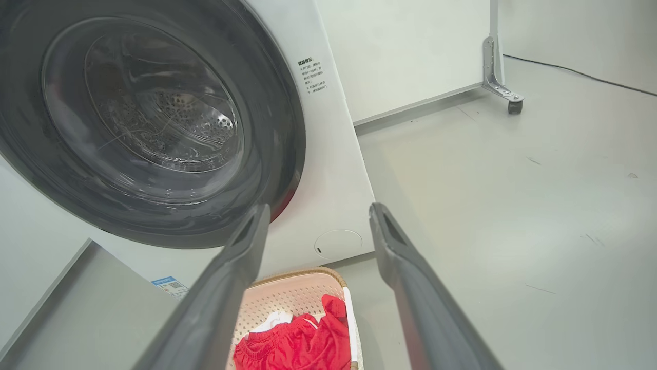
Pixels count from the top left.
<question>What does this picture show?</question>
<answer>A robot gripper is in front of a white washing machine, with a basket of red and white fabric nearby.</answer>
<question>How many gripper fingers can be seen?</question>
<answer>There are two gripper fingers.</answer>
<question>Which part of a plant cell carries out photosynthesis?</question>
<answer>The chloroplast</answer>
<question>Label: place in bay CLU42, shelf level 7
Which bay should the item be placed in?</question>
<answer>Bay CLU42</answer>
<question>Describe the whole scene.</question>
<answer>A white front-loading machine with a large dark round door stands on a pale, shiny floor, seen at a tilt. Below it is a light-colored basket holding red and white fabric, and two gray gripper fingers reach in from the bottom edge. To the right there is a white panel with a metal foot, and a thin dark cable.</answer>
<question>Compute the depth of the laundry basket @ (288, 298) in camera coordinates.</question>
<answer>~54.6 cm</answer>
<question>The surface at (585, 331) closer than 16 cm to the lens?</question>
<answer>no</answer>
